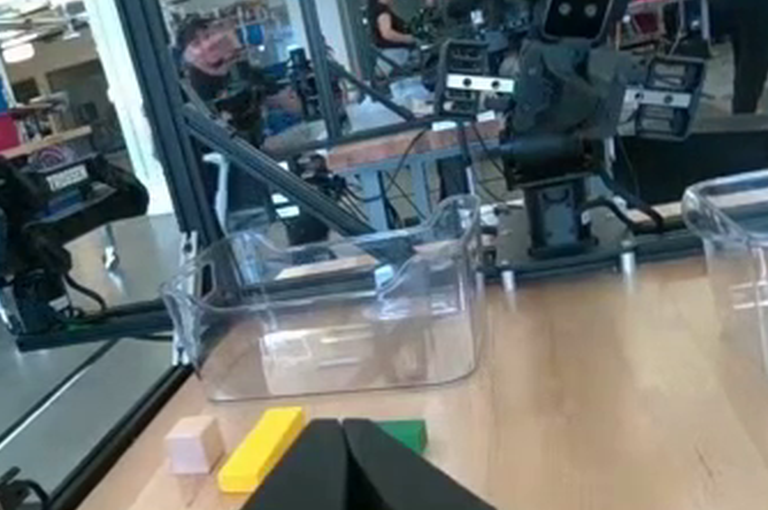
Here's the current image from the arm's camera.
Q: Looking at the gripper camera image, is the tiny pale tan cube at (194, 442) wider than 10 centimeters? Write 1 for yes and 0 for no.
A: 0
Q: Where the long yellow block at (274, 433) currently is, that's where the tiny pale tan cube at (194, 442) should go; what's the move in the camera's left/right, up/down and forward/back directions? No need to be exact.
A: 5 centimeters right, 1 centimeter up, 0 centimeters forward
